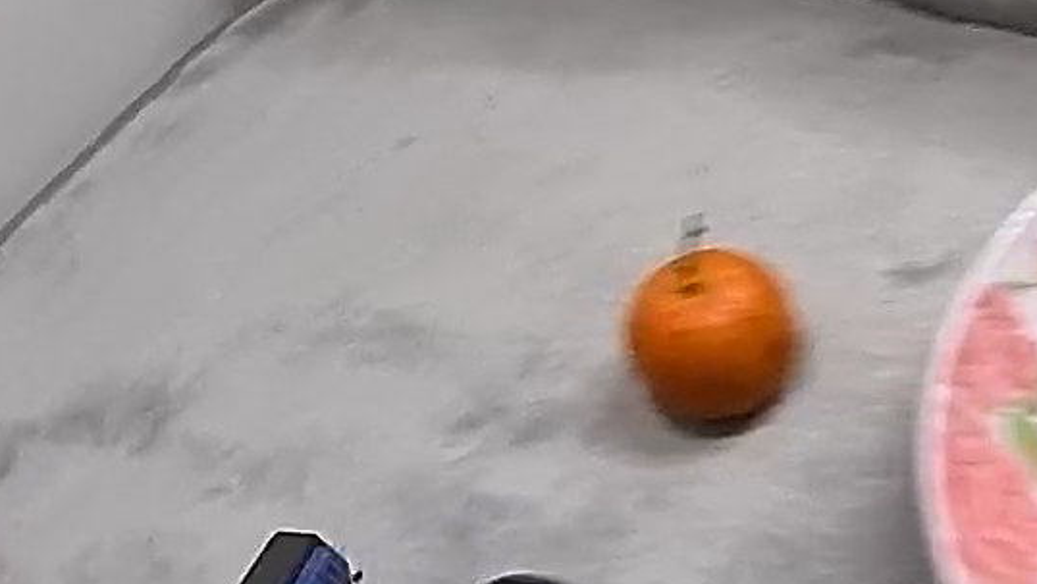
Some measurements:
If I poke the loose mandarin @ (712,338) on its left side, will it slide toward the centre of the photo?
no
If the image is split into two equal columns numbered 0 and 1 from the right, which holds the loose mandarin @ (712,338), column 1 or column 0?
column 0
